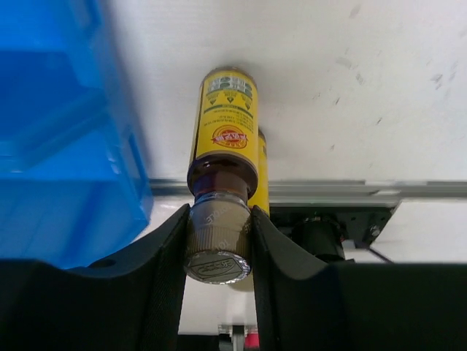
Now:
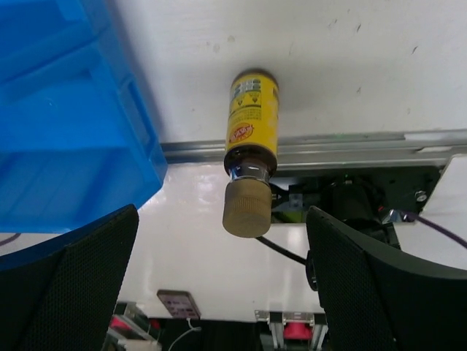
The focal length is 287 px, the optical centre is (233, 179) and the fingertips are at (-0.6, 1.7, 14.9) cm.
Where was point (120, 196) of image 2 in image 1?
[108, 234]
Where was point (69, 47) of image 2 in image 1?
[84, 113]
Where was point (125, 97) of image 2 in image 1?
[126, 148]
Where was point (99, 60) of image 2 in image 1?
[108, 120]
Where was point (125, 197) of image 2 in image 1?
[113, 234]
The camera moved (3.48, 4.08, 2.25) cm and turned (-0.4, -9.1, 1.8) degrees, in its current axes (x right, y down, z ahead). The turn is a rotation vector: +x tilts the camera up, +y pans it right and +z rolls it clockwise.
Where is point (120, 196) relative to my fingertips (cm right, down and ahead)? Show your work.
In image 1: (108, 234)
Lens distortion: small
With the camera's turn undone = (108, 234) rotated by (0.4, 9.1, -1.8) degrees = (161, 232)
Shift in x = 161 - 120 = 41 px
Pixels from centre = 161 - 233 = -72 px
Depth = (focal length * move right - pixels from centre * move ahead) / shift = (287 * 3.48 - (-72) * 2.25) / 41 = (998.76 - (-162)) / 41 = 1160.76 / 41 = 28.3 cm
Right of the camera: about -11.3 cm
Down from the camera: about 1.6 cm
From the fingertips = (right, down, depth) - fingertips = (-11.3, 1.6, 28.3) - (-0.6, 1.7, 14.9) = (-10.7, -0.1, 13.4) cm
Between the fingers? no
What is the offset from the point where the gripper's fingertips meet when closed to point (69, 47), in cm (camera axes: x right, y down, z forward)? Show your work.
In image 1: (84, 113)
Lens distortion: small
With the camera's turn undone = (84, 113) rotated by (0.4, 9.1, -1.8) degrees = (136, 119)
Shift in y = 119 - 47 = 72 px
Pixels from centre = 119 - 179 = -60 px
Depth = (focal length * move down - pixels from centre * move ahead) / shift = (287 * 4.08 - (-60) * 2.25) / 72 = (1170.96 - (-135)) / 72 = 1305.96 / 72 = 18.1 cm
Right of the camera: about -10.5 cm
Down from the camera: about -8.5 cm
From the fingertips = (right, down, depth) - fingertips = (-10.5, -8.5, 18.1) - (-0.6, 1.7, 14.9) = (-9.9, -10.2, 3.2) cm
Between the fingers? no
